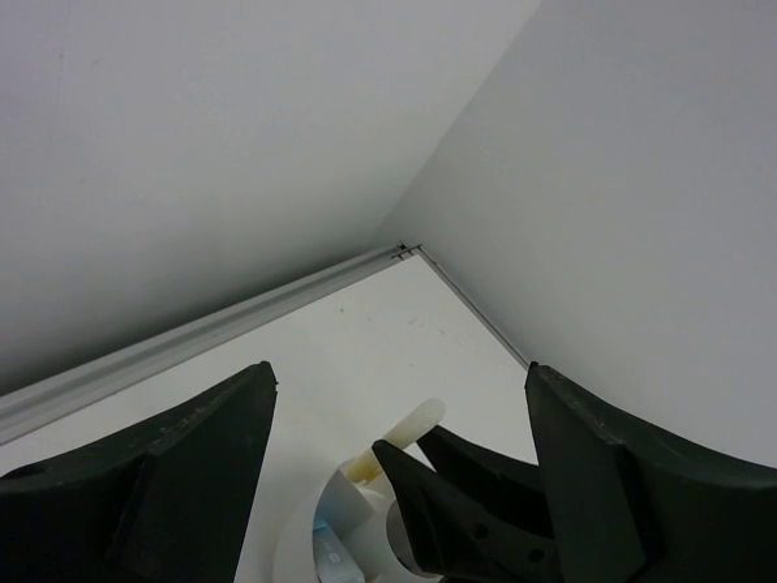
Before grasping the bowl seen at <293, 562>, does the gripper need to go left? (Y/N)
Y
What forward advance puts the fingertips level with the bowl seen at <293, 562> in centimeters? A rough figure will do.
1 centimeter
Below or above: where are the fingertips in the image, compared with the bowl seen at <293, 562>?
above
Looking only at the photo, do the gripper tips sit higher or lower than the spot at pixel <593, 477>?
higher
